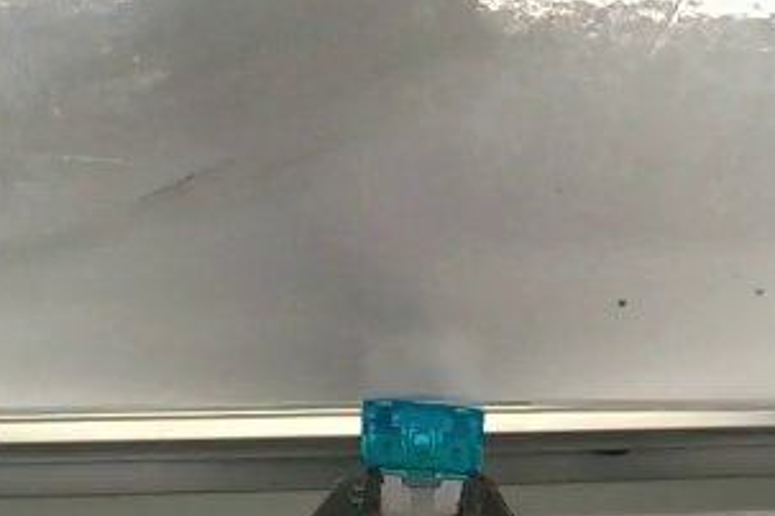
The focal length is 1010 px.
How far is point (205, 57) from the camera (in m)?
0.111
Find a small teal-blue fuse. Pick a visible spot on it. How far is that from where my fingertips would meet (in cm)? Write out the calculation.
Where the fingertips would meet: at (378, 484), depth ≈ 15.0 cm
Small teal-blue fuse: at (428, 443), depth ≈ 15.0 cm
Ahead = object depth - fingertip depth = 15.0 - 15.0 = 0.0 cm
Right of the fingertips ≈ 0.7 cm
Down from the fingertips ≈ -0.6 cm
Total distance = √(ahead² + right² + down²) = √(0.0² + 0.7² + (-0.6)²) = 0.9 cm
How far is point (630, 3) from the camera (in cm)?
11.0
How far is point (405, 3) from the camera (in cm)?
10.8
